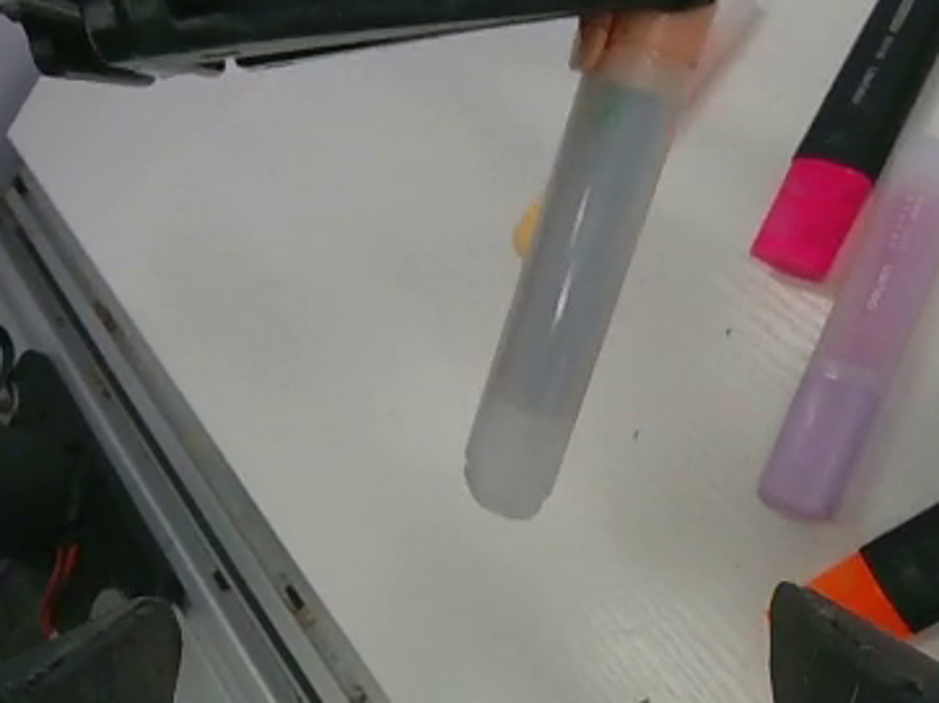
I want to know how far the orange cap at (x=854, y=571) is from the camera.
10.9 inches
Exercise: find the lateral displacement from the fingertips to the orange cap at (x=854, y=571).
3.9 inches right
